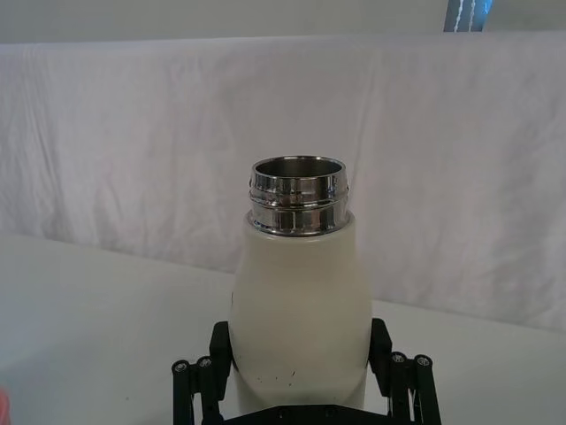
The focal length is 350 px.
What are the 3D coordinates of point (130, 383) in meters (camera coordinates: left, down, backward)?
(0.141, 0.150, -0.313)

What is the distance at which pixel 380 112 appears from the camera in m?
0.415

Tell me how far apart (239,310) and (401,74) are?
0.353 meters

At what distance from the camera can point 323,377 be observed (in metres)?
0.145

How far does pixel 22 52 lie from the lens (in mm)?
552

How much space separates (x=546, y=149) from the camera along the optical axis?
38.2 cm

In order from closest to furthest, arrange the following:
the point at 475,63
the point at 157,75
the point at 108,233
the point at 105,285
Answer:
1. the point at 475,63
2. the point at 105,285
3. the point at 157,75
4. the point at 108,233

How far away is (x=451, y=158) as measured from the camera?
0.411 m

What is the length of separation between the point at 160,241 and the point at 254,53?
0.342 m

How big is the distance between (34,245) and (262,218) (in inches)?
23.10

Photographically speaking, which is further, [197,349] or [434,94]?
[434,94]

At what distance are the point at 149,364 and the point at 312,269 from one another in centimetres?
27.3

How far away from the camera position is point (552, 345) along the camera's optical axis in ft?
1.169

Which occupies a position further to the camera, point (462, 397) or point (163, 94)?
point (163, 94)

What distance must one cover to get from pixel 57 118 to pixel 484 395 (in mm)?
696

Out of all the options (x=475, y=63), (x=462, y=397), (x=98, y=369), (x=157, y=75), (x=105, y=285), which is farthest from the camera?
(x=157, y=75)

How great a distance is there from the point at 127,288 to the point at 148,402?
194 mm

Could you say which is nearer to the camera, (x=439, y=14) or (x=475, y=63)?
(x=475, y=63)

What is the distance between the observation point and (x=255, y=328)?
14.5 cm

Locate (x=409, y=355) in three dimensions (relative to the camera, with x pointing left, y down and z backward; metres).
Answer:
(-0.123, 0.137, -0.345)

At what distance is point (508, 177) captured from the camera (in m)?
0.402

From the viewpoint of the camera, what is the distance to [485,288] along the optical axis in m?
0.454

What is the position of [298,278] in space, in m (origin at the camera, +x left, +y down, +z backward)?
(-0.005, 0.024, -0.139)
